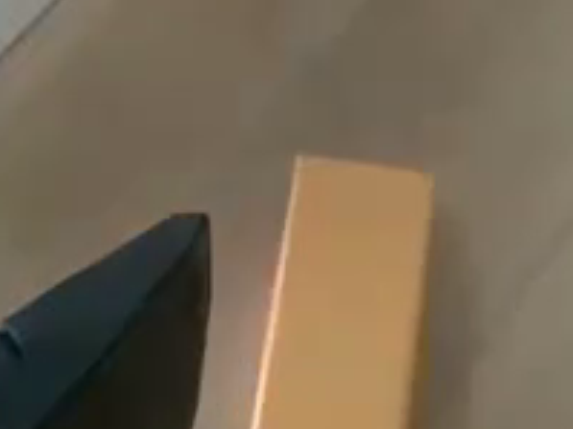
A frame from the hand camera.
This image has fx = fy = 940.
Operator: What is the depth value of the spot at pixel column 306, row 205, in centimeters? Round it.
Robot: I'd estimate 18 centimeters.
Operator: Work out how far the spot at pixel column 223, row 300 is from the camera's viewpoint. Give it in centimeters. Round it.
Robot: Roughly 20 centimeters.
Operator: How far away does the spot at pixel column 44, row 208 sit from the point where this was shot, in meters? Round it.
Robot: That's 0.20 meters.
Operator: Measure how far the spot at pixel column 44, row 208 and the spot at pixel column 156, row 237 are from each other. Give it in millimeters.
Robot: It's about 106 millimeters.
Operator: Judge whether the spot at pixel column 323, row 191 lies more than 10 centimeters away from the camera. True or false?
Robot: True
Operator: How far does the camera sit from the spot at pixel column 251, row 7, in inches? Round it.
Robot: The depth is 8 inches.
